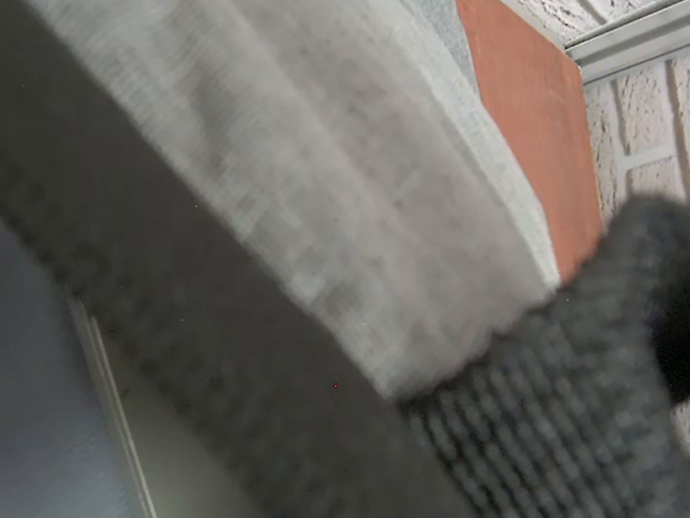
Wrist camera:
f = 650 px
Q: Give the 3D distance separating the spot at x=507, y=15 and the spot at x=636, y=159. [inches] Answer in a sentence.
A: The vector from the spot at x=507, y=15 to the spot at x=636, y=159 has a length of 8.2 inches.
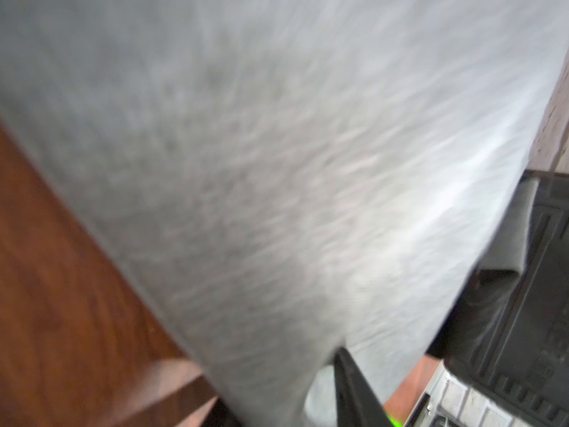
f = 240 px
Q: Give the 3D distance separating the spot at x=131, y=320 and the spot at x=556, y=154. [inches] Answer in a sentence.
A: The vector from the spot at x=131, y=320 to the spot at x=556, y=154 has a length of 24.7 inches.
